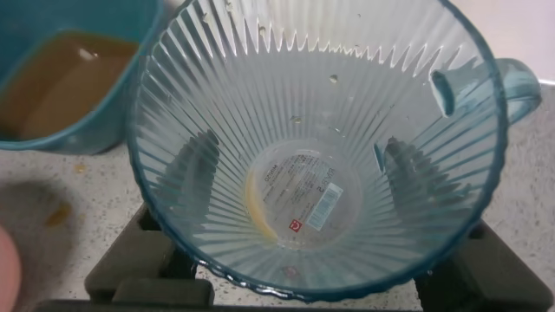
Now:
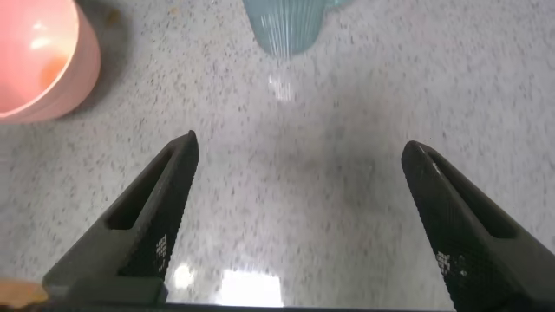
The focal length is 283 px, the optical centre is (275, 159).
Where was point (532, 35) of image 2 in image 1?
out of view
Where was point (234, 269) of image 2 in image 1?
out of view
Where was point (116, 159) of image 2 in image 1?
out of view
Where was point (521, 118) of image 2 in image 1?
out of view
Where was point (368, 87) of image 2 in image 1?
out of view
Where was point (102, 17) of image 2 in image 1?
[47, 211]
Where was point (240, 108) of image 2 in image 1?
out of view
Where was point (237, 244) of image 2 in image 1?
out of view
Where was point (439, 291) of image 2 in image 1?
out of view
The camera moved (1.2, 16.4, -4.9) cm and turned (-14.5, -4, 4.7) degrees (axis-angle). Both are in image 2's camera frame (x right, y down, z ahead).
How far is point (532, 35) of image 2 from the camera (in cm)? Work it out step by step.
Same point in image 1: out of view, so can't triangulate
Estimated depth ≈ 29.2 cm
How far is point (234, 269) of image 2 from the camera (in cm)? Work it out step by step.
Same point in image 1: out of view, so can't triangulate
Estimated depth ≈ 26.8 cm
